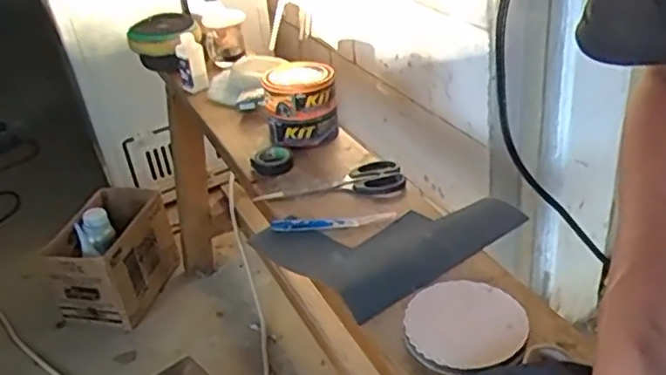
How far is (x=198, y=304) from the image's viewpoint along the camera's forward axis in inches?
55.45

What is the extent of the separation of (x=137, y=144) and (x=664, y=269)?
1.399 meters

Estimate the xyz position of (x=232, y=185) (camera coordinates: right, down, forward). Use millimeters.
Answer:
(-215, -5, 1416)

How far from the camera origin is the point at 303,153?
96.5 cm

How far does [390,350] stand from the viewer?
647mm

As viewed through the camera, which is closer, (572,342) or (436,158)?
(572,342)

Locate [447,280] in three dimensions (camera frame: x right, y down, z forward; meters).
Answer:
(0.123, 0.100, 0.712)

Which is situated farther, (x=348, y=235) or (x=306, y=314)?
(x=306, y=314)

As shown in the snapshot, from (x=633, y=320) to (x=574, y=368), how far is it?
121 millimetres

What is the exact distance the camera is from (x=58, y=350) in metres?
1.302

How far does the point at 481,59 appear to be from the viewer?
1.053 meters

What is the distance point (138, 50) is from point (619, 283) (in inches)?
39.42

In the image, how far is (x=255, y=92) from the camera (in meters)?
1.088

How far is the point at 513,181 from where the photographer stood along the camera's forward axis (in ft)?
3.509

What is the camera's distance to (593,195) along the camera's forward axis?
1128 millimetres

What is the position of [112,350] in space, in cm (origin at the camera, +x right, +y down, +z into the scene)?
(-42.8, 31.6, 129.2)

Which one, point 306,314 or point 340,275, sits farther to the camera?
point 306,314

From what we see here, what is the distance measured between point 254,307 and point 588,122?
2.442 ft

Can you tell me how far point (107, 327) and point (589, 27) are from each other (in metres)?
1.158

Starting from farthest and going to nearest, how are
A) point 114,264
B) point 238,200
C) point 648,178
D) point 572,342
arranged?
1. point 238,200
2. point 114,264
3. point 572,342
4. point 648,178

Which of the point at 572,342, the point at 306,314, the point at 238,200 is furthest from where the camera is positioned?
the point at 238,200

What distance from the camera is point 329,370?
1.227 metres

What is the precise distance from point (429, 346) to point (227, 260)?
974 millimetres
